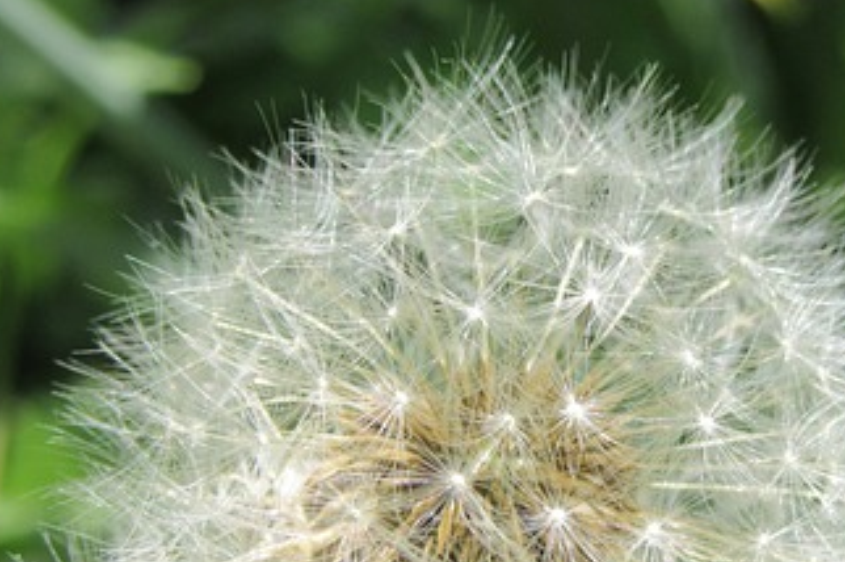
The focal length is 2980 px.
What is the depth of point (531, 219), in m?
0.152
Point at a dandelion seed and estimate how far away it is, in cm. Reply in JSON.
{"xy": [497, 508], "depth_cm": 14.1}
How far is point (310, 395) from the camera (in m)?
0.145
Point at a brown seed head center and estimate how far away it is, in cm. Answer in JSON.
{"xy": [473, 484], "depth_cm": 14.2}
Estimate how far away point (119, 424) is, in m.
0.150
